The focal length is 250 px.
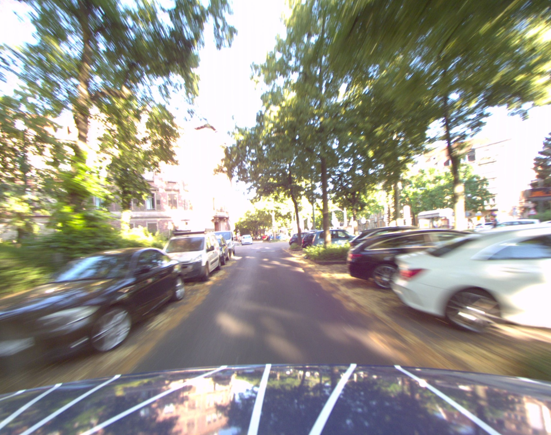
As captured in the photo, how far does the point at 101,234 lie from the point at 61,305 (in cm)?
710

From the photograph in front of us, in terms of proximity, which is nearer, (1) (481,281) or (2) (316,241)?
(1) (481,281)

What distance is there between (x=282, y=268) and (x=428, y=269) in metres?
7.88

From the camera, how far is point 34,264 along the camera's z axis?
626 centimetres

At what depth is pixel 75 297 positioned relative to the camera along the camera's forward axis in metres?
3.51

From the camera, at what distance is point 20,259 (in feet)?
19.3

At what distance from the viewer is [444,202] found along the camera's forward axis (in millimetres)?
54571

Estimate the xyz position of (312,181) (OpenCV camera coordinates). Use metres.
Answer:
(3.21, -3.09, 22.62)

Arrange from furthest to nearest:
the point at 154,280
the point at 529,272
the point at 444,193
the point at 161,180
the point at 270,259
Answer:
the point at 444,193 → the point at 161,180 → the point at 270,259 → the point at 154,280 → the point at 529,272

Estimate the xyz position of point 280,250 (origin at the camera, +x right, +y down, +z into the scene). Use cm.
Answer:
(38, 294, 2181)

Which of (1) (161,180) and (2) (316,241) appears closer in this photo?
(2) (316,241)

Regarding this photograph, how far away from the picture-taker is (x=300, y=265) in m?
11.9

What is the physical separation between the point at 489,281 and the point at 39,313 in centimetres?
583

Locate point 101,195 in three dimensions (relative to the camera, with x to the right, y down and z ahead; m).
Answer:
(-6.78, -0.84, 9.66)

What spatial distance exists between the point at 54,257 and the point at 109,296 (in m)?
5.03

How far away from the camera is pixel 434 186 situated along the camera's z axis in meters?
52.9

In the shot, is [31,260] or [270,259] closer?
[31,260]

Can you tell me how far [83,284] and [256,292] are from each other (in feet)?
13.5

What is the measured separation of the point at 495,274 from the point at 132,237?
13.1 m

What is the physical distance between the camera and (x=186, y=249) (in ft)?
29.5

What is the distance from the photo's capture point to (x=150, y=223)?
32.8 metres

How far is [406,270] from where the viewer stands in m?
4.08

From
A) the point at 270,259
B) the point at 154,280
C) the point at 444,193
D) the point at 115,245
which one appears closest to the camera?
the point at 154,280
